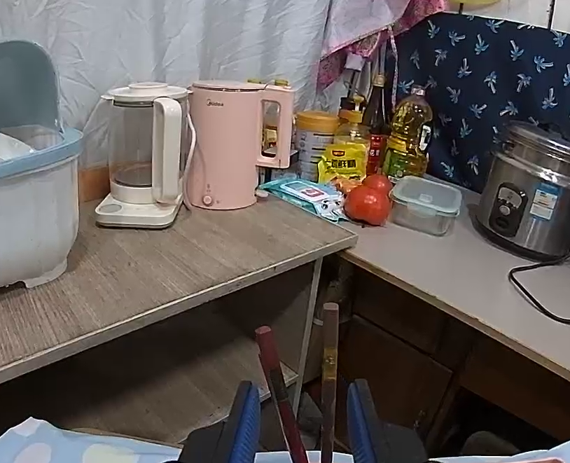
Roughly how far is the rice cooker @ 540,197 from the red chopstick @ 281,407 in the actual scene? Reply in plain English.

Estimated: 76.6 centimeters.

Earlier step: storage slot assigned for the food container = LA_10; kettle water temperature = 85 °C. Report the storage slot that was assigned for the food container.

LA_10

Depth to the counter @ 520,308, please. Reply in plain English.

Estimated at 63.0 centimeters.

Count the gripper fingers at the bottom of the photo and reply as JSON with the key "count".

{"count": 2}

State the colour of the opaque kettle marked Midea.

The Midea kettle is pink.

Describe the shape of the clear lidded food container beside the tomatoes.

Rectangular with rounded corners

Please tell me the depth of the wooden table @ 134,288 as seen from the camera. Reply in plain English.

Its depth is about 53.5 centimeters.

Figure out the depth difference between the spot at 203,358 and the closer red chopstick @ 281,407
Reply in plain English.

The spot at 203,358 is 70.6 centimeters farther back.

